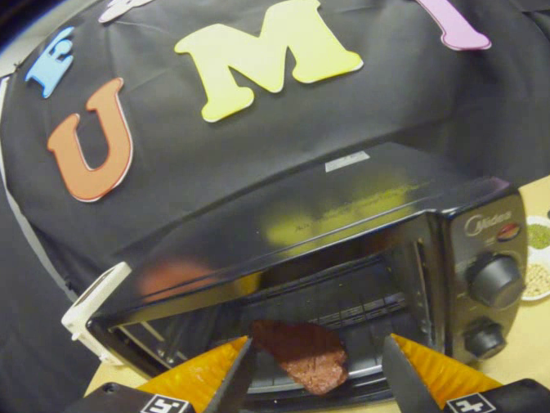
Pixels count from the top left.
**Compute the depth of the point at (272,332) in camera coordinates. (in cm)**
22.9 cm

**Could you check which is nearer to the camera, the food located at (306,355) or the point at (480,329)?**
the point at (480,329)

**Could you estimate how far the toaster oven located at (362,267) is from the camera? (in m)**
0.328 m

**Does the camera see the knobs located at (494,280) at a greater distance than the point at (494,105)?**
no

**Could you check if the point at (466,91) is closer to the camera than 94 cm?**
yes

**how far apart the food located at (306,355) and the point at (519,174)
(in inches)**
27.2 in

